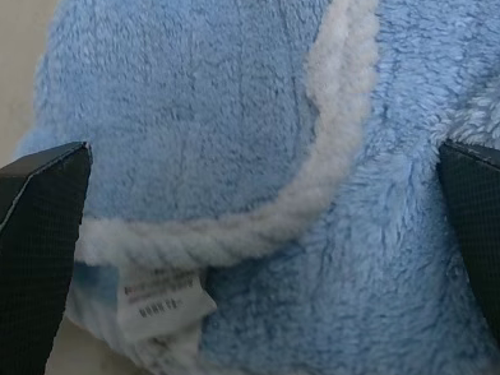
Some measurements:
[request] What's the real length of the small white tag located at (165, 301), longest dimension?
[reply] ~18mm
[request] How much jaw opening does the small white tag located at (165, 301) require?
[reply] ~12mm
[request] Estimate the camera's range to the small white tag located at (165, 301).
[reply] ~92mm
